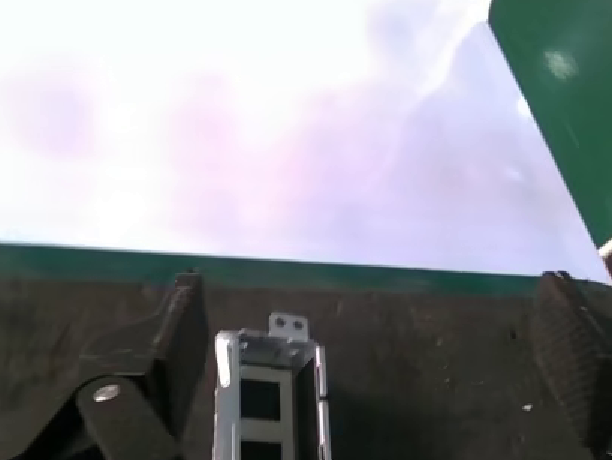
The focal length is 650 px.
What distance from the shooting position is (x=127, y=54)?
18.36 inches

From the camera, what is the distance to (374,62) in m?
0.564

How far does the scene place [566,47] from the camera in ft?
6.916

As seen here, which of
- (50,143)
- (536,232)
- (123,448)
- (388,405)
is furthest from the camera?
(536,232)

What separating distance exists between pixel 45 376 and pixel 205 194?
0.785 ft

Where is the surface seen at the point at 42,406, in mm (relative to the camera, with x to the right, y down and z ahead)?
(-45, 30, 111)

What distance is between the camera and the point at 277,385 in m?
0.204

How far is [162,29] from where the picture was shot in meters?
0.493

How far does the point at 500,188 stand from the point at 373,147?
114 millimetres

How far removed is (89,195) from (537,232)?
13.31 inches

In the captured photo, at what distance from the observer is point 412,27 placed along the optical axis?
24.20 inches

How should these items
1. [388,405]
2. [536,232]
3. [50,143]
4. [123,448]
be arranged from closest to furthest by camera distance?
[123,448] → [388,405] → [50,143] → [536,232]

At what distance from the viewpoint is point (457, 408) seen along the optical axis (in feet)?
0.766

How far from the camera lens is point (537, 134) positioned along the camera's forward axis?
593 mm

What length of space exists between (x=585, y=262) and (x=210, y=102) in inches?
12.59

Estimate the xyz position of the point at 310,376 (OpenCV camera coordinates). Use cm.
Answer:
(0.2, 4.7, 20.4)

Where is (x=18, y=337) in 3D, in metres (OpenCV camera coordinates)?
(-0.086, 0.032, 0.195)

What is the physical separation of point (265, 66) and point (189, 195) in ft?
0.483

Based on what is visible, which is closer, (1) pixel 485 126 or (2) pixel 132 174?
(2) pixel 132 174

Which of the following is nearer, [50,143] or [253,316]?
[253,316]

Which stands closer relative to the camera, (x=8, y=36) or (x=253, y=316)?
(x=253, y=316)

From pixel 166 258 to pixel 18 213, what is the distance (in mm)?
167

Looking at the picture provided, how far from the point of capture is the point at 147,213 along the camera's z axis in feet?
1.298
